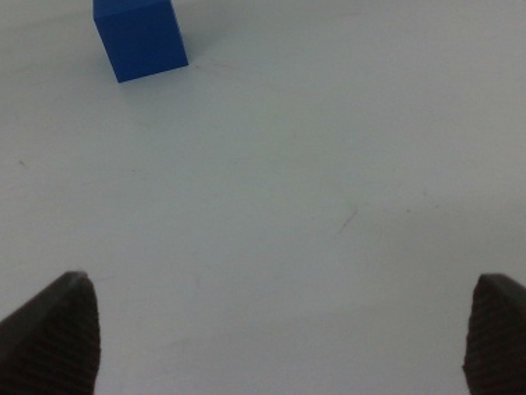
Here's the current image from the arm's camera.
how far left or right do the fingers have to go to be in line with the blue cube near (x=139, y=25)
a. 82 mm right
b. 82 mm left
b. 82 mm left
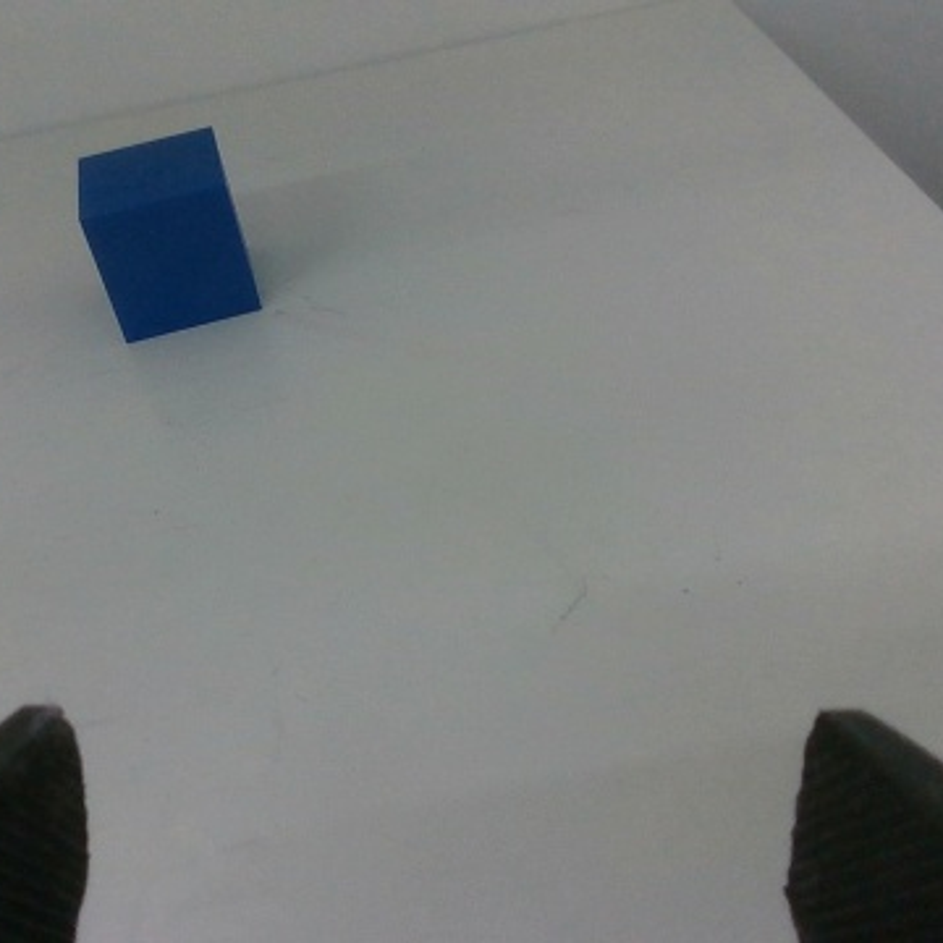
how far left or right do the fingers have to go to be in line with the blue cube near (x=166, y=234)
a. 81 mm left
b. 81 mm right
a. 81 mm left
